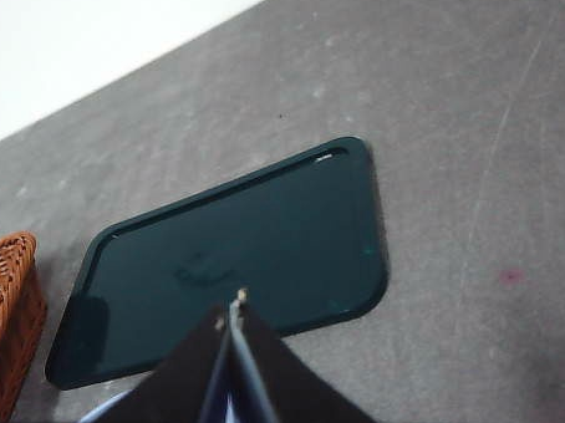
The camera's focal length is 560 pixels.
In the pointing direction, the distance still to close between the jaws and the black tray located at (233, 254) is 26.7 cm.
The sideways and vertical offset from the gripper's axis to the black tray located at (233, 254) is 0.2 cm right and 10.8 cm down.
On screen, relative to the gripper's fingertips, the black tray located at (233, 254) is higher.
